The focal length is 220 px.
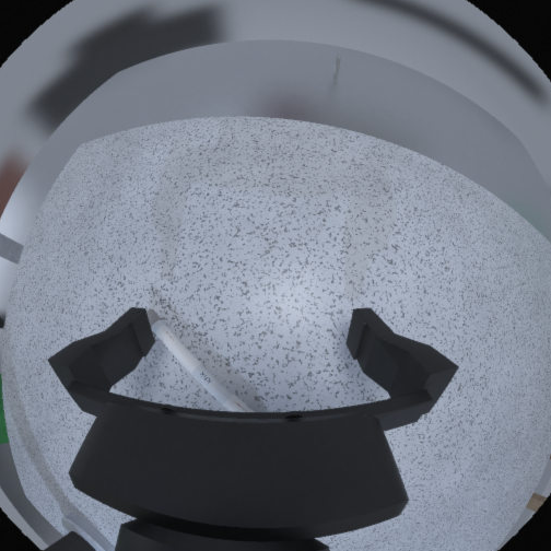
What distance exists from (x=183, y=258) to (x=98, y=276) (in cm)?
8.5

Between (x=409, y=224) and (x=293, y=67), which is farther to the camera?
(x=293, y=67)

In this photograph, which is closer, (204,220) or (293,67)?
(204,220)

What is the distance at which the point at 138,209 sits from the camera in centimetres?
15.9

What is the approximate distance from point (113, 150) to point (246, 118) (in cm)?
17.9

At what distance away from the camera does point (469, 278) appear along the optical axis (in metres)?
0.14

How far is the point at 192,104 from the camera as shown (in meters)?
1.35

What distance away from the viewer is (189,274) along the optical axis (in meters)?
0.14

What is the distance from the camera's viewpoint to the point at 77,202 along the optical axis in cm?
17.0

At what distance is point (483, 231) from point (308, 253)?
7.98 inches

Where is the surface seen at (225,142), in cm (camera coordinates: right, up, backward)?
(-4.7, 13.0, -18.0)

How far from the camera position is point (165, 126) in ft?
0.65

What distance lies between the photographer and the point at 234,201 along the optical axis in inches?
6.18

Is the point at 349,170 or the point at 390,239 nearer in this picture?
the point at 390,239

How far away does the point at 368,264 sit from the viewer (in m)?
0.14

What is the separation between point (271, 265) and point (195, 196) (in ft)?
0.29

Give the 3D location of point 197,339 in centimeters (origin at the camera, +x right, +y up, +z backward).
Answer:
(-5.0, -4.0, -12.7)
